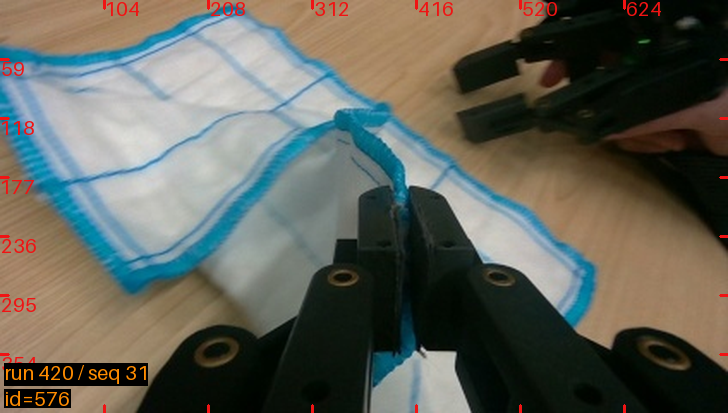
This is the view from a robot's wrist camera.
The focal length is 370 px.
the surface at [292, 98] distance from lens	217 mm
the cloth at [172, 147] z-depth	164 mm
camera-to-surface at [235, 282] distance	146 mm
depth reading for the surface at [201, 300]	147 mm
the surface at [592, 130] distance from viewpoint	184 mm
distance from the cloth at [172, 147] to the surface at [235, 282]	68 mm
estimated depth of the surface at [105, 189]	141 mm
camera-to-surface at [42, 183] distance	131 mm
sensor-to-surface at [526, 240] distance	199 mm
